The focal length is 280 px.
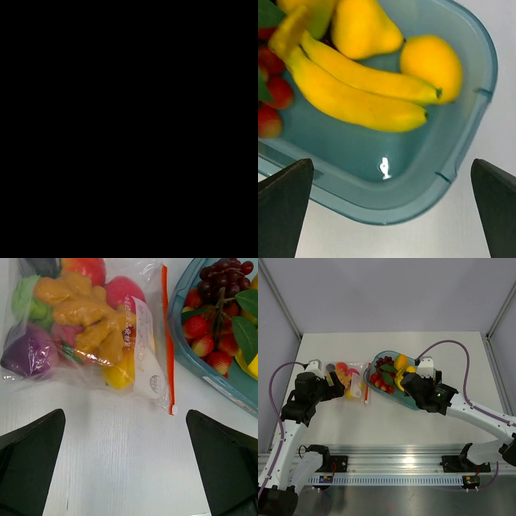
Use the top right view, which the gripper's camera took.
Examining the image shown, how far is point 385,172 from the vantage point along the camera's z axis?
0.347m

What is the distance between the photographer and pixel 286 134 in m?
0.343

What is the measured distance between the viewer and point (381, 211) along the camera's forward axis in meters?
0.266

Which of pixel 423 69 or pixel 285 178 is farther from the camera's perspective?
pixel 423 69

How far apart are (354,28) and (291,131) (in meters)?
0.144

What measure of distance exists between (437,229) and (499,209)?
0.246 metres

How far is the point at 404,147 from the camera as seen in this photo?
355 mm

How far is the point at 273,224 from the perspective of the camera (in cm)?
10.4

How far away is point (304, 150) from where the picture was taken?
34.2 centimetres

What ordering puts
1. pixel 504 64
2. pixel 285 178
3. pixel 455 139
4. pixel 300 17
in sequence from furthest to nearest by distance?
pixel 504 64
pixel 455 139
pixel 300 17
pixel 285 178

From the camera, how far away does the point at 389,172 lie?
1.139 feet

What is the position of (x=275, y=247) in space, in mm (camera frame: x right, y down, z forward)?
(-42, 45, 105)

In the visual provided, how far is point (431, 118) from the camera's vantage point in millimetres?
362

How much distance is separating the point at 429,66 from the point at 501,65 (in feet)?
0.436

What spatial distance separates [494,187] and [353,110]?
21.0 centimetres

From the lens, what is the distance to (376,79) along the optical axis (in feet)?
1.029

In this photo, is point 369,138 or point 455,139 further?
point 369,138

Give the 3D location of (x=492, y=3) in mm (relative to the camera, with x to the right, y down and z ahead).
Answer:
(151, -180, 393)

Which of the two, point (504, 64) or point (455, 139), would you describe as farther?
point (504, 64)

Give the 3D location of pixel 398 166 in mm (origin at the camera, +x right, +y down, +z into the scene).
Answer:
(15, 47, 350)

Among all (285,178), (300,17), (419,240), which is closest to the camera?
(285,178)

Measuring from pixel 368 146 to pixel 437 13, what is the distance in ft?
0.579

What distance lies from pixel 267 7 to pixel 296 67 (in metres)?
0.061
